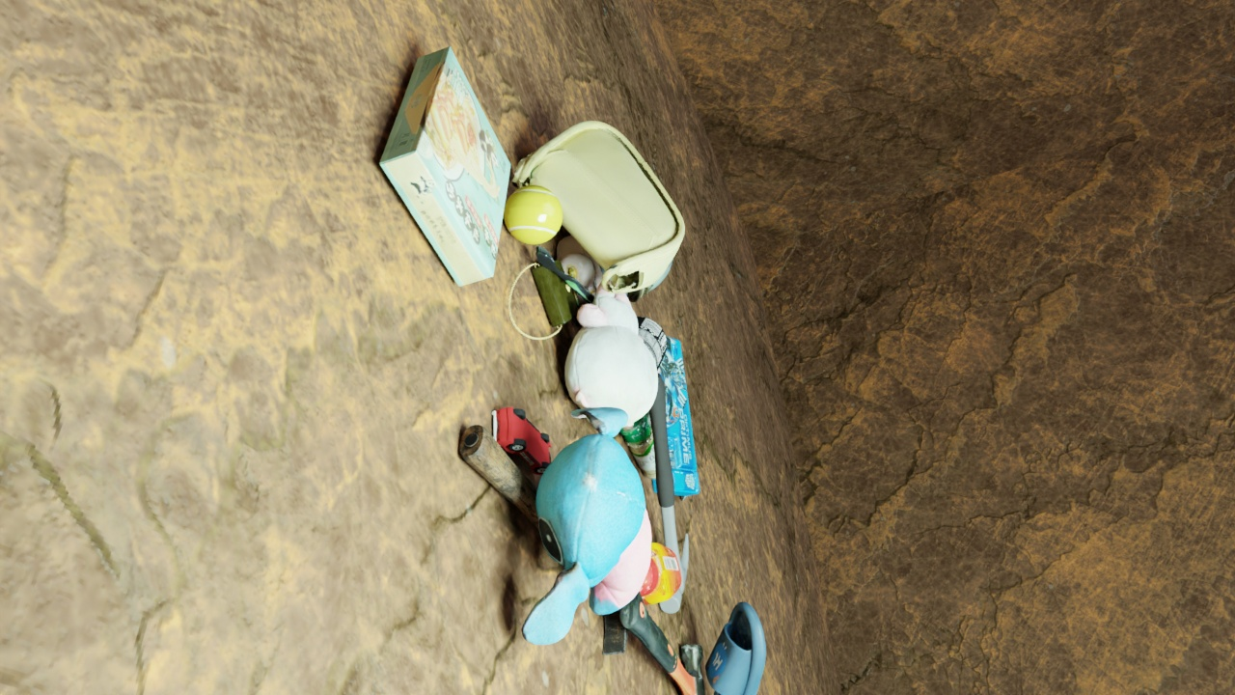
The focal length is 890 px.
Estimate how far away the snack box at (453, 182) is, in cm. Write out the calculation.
Edge pixels: (404, 91), (495, 267)
Physical size: about 18.6 cm
Apparent size = sqrt((495 - 404)^2 + (267 - 91)^2) = 198 px
Distance = focal length * physical size / apparent size = 890 * 18.6 / 198 = 83.6 cm
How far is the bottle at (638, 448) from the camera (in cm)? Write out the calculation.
Edge pixels: (625, 426), (654, 479)
Physical size: about 8.1 cm
Apparent size = sqrt((654 - 625)^2 + (479 - 426)^2) = 60 px
Distance = focal length * physical size / apparent size = 890 * 8.1 / 60 = 120.2 cm
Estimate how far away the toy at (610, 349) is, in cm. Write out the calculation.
Edge pixels: (623, 293), (624, 426)
Physical size: about 15.8 cm
Apparent size = sqrt((624 - 623)^2 + (426 - 293)^2) = 133 px
Distance = focal length * physical size / apparent size = 890 * 15.8 / 133 = 105.7 cm
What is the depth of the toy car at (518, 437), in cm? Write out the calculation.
Edge pixels: (492, 411), (547, 466)
Physical size: about 7.5 cm
Apparent size = sqrt((547 - 492)^2 + (466 - 411)^2) = 78 px
Distance = focal length * physical size / apparent size = 890 * 7.5 / 78 = 85.6 cm
